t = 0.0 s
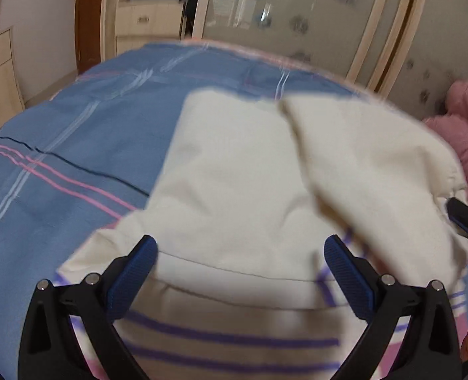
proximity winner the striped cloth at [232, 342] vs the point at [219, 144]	The striped cloth at [232, 342]
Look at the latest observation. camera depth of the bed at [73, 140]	211 mm
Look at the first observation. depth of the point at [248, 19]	679 mm
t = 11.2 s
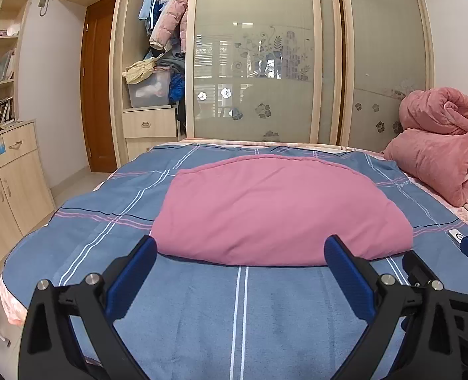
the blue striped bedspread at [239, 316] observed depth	254 mm
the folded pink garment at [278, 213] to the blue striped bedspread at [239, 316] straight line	199 mm
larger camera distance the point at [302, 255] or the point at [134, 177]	The point at [134, 177]
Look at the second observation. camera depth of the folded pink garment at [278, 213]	375 mm
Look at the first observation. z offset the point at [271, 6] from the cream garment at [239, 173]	454 mm
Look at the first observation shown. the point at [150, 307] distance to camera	106 mm
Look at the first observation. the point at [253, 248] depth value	124 mm
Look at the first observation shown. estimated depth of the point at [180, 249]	128 mm
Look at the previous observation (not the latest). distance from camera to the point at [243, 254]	124 mm
